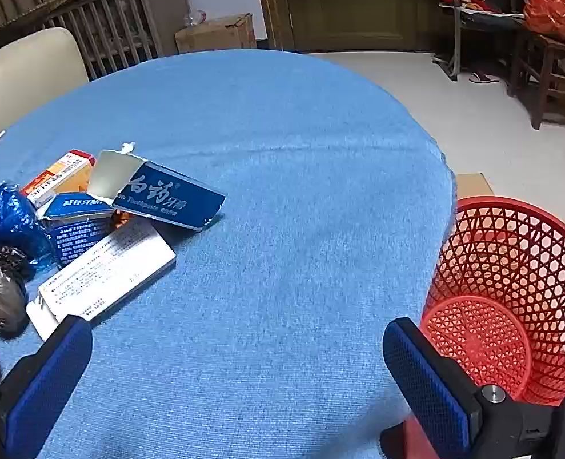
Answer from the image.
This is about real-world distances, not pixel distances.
Pixel (517, 286) and pixel (431, 114) are 146.1 centimetres apart.
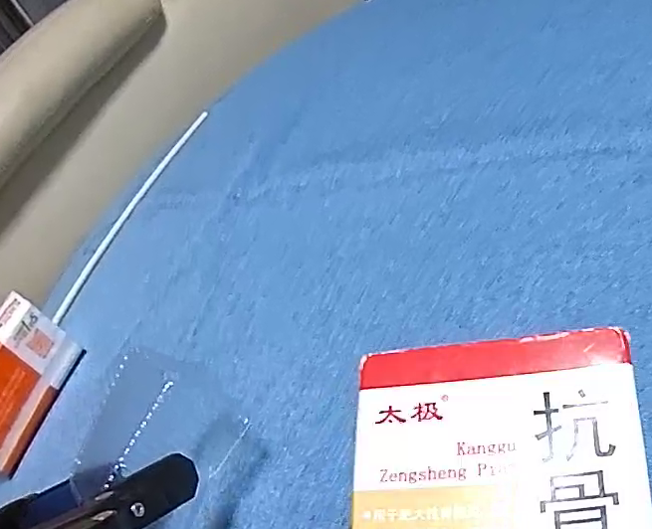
Pixel (441, 321) and pixel (387, 376) are 17.2 centimetres apart.
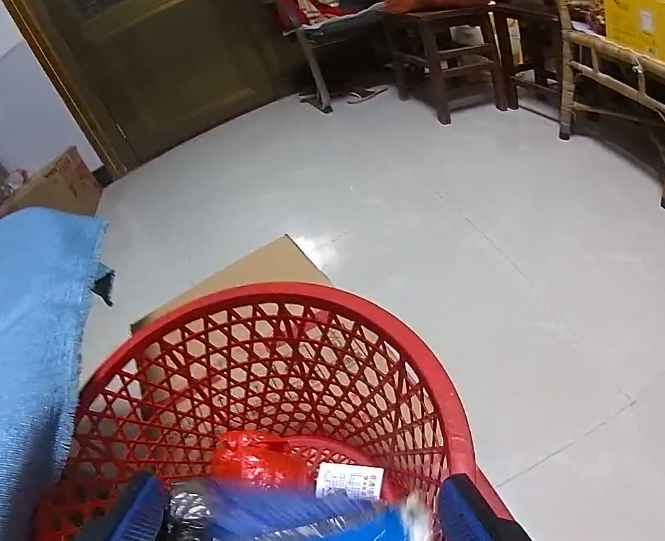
Pixel (496, 424) and pixel (445, 105) are 132.4 centimetres apart.
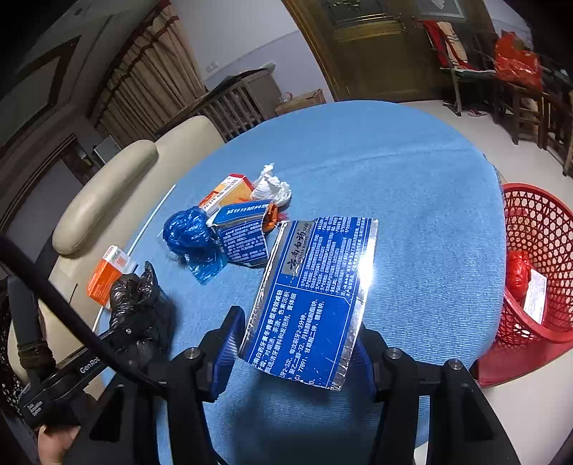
Pixel (279, 362) and pixel (389, 352) are 4.8 centimetres apart.
